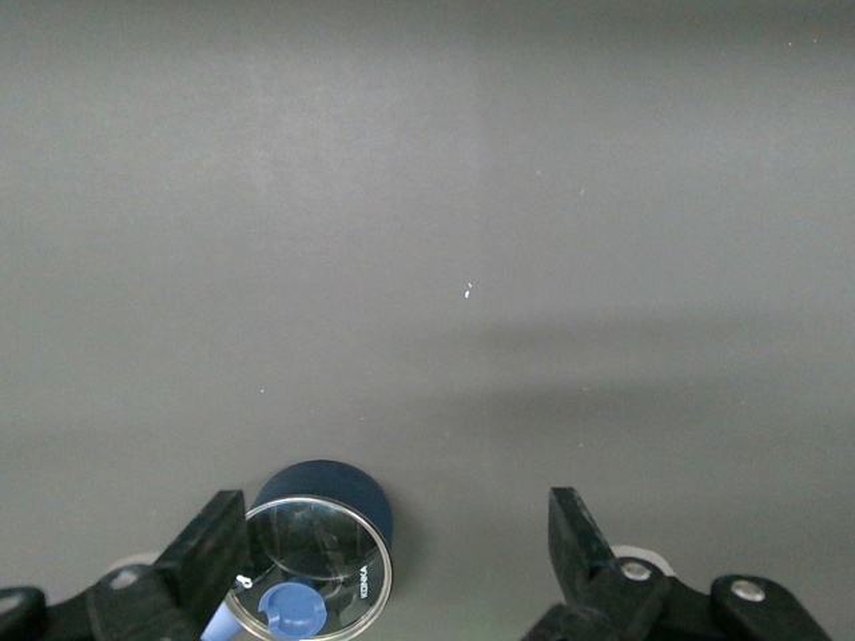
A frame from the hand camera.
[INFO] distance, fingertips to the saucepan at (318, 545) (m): 0.400
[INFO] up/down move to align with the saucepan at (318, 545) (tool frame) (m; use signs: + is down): 0.188
